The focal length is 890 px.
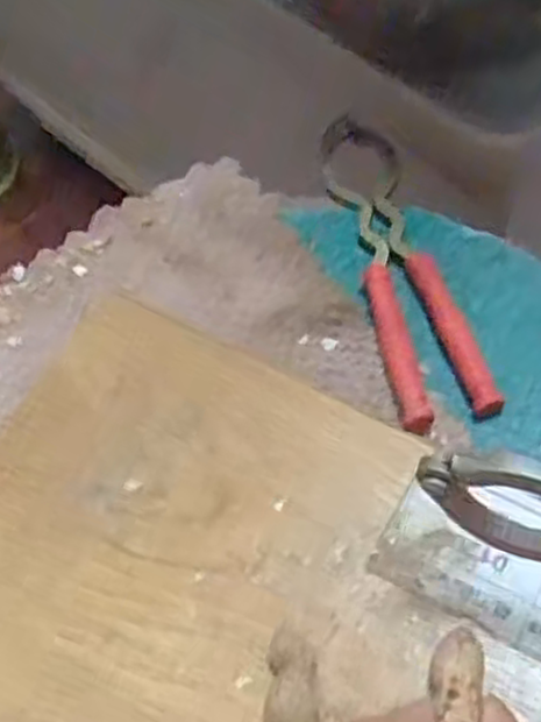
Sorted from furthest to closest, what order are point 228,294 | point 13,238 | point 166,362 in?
point 13,238 → point 228,294 → point 166,362

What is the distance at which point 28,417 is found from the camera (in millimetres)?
357

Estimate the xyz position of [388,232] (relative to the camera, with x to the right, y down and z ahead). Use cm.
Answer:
(5.1, -5.5, 37.9)

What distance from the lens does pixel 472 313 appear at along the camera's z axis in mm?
357

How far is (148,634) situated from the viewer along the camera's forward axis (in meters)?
0.305

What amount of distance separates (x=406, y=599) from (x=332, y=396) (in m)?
0.085

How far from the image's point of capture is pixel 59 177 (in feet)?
3.403

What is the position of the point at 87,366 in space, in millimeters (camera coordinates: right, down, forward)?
(-69, 3, 358)

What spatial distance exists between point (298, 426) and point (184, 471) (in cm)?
4.4

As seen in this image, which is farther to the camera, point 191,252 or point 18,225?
point 18,225

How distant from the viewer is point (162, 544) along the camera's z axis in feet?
1.043

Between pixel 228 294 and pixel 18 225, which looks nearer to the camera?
pixel 228 294

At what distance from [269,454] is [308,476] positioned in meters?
0.018

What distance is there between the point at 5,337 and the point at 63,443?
6.0 cm

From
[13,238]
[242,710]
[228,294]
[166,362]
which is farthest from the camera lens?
[13,238]

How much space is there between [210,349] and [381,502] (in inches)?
3.65

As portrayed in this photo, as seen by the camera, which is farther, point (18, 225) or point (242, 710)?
point (18, 225)

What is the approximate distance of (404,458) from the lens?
12.45 inches

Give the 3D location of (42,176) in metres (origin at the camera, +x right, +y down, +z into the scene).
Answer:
(-0.247, -0.202, 1.030)

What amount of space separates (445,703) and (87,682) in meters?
0.119

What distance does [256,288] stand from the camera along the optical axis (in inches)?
15.16

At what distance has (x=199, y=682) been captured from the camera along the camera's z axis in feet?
0.969

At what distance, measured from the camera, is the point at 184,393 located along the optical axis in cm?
34.3
